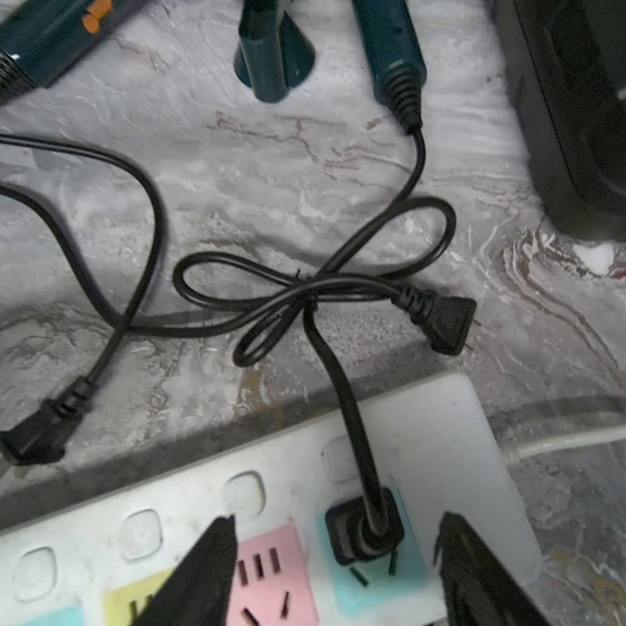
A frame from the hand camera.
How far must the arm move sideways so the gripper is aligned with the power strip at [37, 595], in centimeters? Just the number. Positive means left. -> 11.5
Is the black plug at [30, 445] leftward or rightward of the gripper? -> left
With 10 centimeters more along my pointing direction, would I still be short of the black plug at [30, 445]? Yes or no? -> no
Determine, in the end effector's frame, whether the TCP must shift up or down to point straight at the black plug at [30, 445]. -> down
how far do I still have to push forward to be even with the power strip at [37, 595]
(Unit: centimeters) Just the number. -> 2.0
